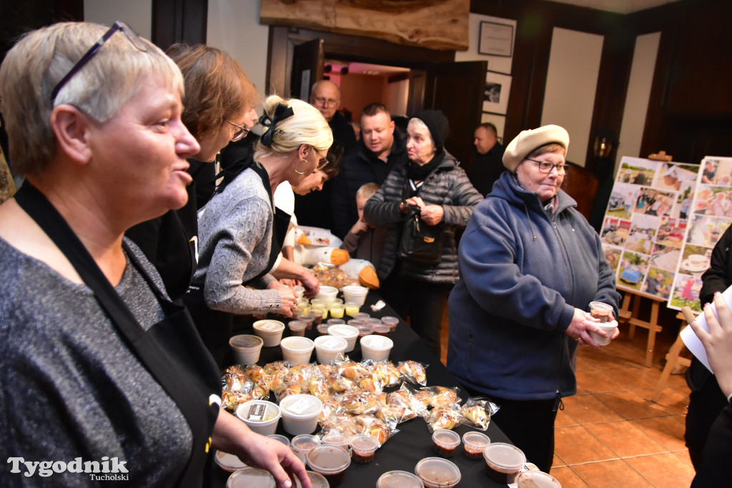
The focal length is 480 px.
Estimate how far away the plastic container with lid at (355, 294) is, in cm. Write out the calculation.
Edges: (342, 290), (368, 290)
Actual size ≈ 13.4 cm
Size in pixels = 368 - 342 = 26 px
Depth = focal length × actual size / size in pixels = 480 × 13.4 / 26 = 247.4 cm
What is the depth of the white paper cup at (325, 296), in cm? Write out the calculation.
Edges: (318, 289), (336, 297)
Actual size ≈ 9.5 cm
Size in pixels = √((336 - 318)² + (297 - 289)²) = 20 px
Depth = focal length × actual size / size in pixels = 480 × 9.5 / 20 = 228.0 cm
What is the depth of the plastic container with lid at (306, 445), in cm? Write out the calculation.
Edges: (290, 443), (320, 443)
Actual size ≈ 7.9 cm
Size in pixels = 320 - 290 = 30 px
Depth = focal length × actual size / size in pixels = 480 × 7.9 / 30 = 126.4 cm
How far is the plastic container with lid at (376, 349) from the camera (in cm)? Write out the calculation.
Edges: (360, 344), (393, 344)
Actual size ≈ 12.6 cm
Size in pixels = 393 - 360 = 33 px
Depth = focal length × actual size / size in pixels = 480 × 12.6 / 33 = 183.3 cm
